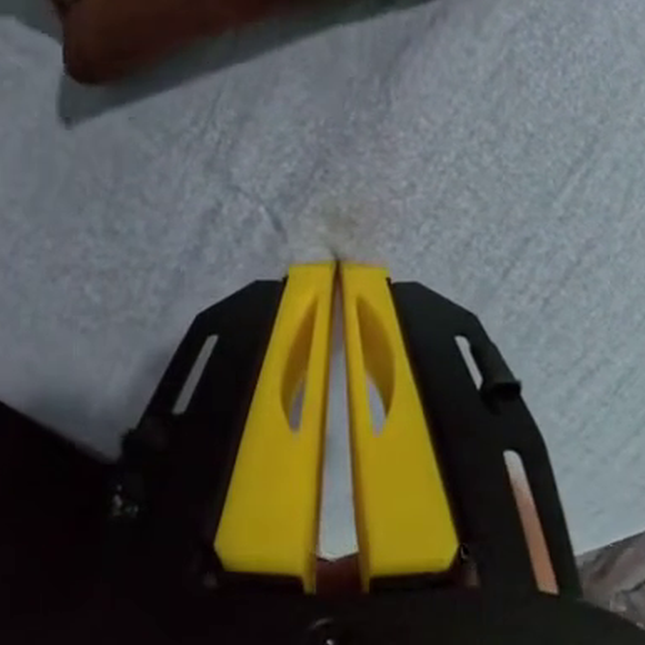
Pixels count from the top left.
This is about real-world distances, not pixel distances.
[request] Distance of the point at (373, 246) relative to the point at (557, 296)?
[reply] My estimate is 6.6 centimetres.
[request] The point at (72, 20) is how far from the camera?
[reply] Close to 10.9 centimetres.
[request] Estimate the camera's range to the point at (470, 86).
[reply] Somewhere near 12.4 centimetres.
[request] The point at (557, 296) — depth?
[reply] Looks like 14.7 centimetres.
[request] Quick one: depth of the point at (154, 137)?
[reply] I'd estimate 13.5 centimetres.
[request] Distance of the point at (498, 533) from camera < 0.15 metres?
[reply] Yes
